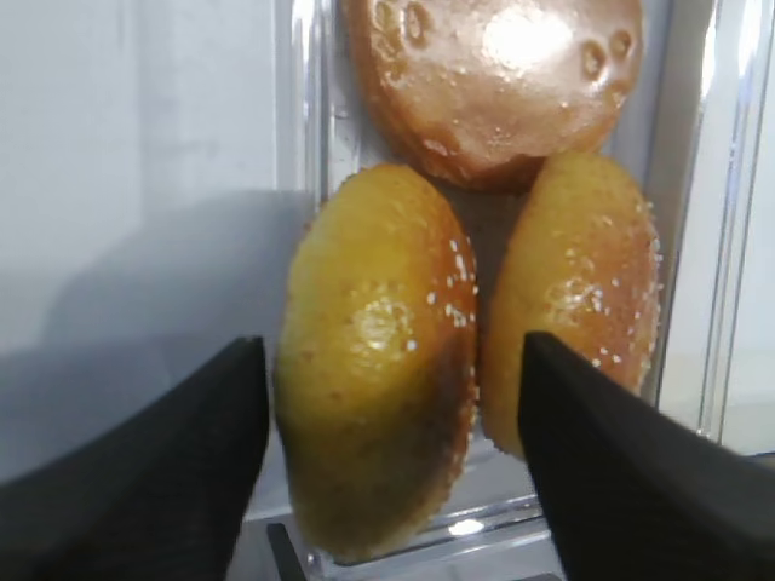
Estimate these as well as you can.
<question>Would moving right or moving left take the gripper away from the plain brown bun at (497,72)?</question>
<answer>Left.</answer>
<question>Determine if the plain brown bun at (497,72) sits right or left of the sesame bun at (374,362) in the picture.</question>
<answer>Right.</answer>
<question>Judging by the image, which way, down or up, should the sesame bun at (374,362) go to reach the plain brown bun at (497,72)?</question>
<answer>Up.</answer>
